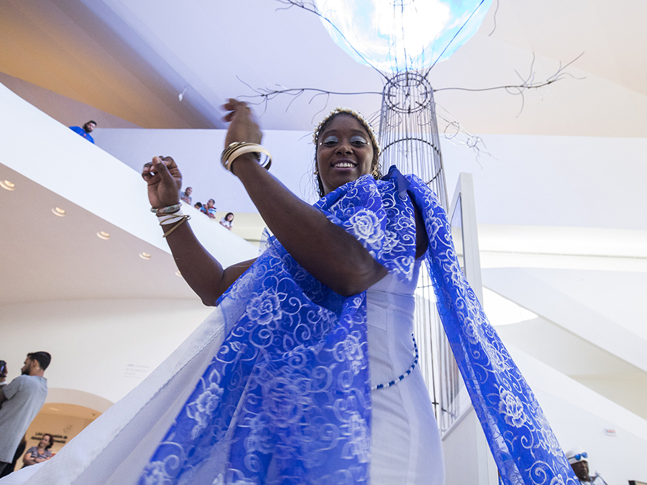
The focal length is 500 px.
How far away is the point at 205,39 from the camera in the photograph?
6.89m

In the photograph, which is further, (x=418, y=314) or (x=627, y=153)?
(x=627, y=153)

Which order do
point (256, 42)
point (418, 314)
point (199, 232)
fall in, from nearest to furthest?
point (418, 314)
point (199, 232)
point (256, 42)

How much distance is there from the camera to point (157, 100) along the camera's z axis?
839 centimetres

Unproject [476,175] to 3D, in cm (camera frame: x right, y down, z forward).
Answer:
(205, -89, 662)

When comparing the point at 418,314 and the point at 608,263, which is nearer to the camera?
the point at 418,314

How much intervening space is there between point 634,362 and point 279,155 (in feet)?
17.6

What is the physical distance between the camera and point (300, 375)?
572mm

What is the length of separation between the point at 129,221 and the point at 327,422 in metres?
5.31

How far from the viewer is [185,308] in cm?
711

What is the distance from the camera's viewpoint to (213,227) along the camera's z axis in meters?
6.11

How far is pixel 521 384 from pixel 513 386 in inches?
0.9

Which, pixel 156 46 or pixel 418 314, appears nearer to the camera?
pixel 418 314

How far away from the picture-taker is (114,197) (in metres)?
5.36

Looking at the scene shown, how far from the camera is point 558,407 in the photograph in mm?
7166

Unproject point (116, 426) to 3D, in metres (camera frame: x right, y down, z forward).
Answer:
(-0.22, 0.19, 0.53)

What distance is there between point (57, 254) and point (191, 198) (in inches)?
70.9

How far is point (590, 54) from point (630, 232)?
7.78 feet

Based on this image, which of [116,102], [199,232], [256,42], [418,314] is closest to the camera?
[418,314]

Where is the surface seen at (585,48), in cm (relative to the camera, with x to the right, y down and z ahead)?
(338, -250, 635)

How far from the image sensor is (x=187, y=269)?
35.4 inches

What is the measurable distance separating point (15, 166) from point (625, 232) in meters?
6.84

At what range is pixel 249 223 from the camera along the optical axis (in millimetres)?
7968
